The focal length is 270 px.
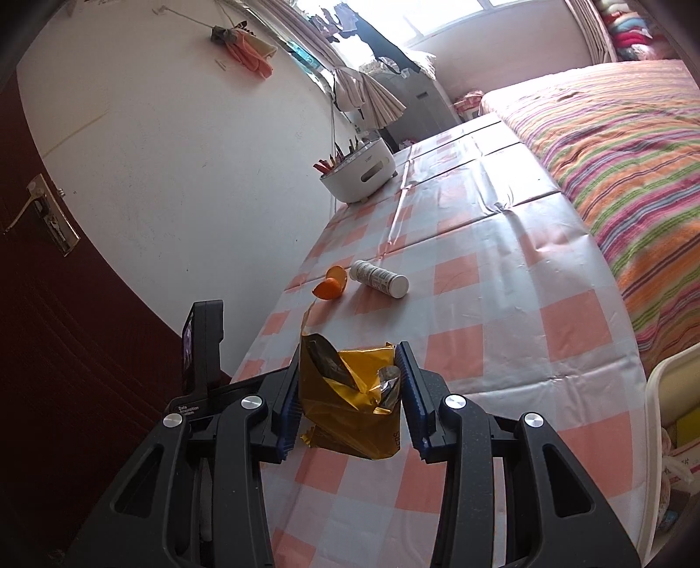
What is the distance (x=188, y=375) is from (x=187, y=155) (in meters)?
0.781

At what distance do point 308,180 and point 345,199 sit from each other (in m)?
0.436

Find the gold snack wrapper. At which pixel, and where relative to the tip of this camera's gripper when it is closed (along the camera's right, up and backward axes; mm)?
(350,402), offset (-2, -5, 38)

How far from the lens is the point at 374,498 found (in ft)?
0.534

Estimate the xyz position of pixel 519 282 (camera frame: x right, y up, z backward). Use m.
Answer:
(0.166, 0.005, -0.230)

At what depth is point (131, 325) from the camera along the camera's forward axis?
360 mm

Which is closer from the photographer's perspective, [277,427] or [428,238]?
[277,427]

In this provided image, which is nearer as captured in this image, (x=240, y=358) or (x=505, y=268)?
(x=505, y=268)

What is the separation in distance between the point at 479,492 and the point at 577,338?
18.4cm

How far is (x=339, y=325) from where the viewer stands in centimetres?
36.9

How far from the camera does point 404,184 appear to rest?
63.3cm

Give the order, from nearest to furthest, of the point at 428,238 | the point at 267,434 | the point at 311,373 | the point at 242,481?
the point at 242,481, the point at 267,434, the point at 311,373, the point at 428,238

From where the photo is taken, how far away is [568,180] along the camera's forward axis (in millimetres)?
282

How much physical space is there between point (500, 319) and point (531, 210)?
0.576 feet

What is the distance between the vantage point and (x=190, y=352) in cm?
18.3

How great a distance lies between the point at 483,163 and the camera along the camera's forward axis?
0.457 meters

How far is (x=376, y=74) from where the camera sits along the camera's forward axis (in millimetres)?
1445

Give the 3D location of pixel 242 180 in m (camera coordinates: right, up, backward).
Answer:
(-0.372, 0.363, -0.807)
